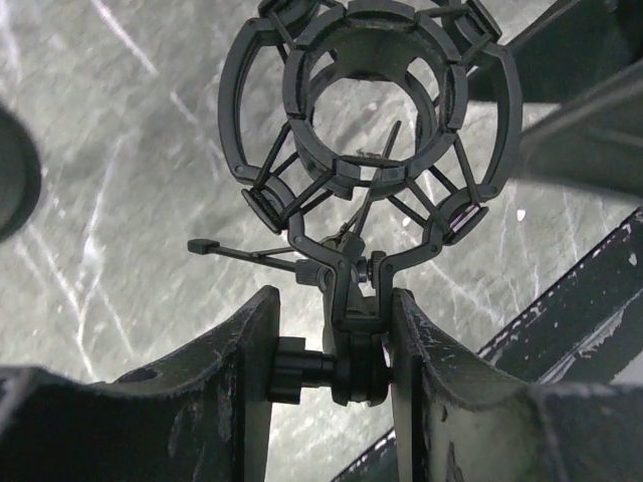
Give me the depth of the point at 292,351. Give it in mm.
Looking through the camera, the point at 292,351 is about 131 millimeters away.
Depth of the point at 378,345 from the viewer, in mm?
The point at 378,345 has a depth from the camera of 132 millimeters.
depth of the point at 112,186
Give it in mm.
The picture puts the point at 112,186 at a depth of 316 millimeters.
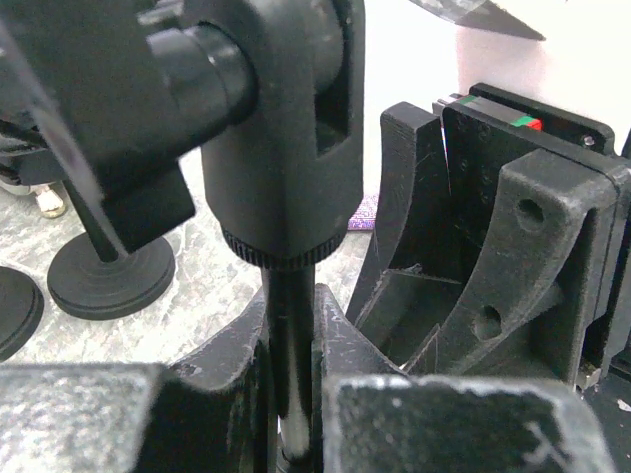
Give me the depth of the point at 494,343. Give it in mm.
Looking through the camera, the point at 494,343 is about 117 millimeters away.
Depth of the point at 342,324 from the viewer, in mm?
The point at 342,324 has a depth from the camera of 103 millimeters.
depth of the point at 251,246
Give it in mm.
The picture puts the point at 251,246 at a depth of 81 millimeters.
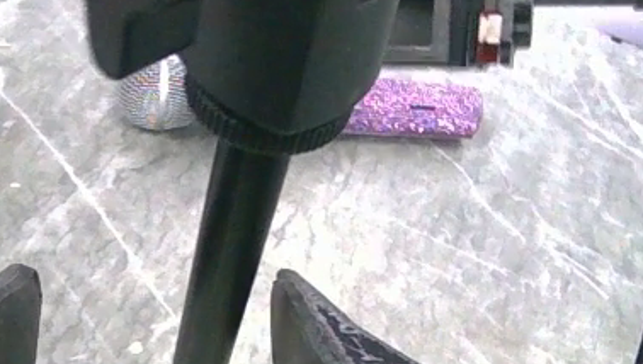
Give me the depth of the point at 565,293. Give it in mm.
Looking through the camera, the point at 565,293 is about 459 millimeters away.
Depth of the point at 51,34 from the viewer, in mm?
The point at 51,34 has a depth from the camera of 516 millimeters.
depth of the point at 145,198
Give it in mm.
The picture puts the point at 145,198 at a depth of 431 millimeters.
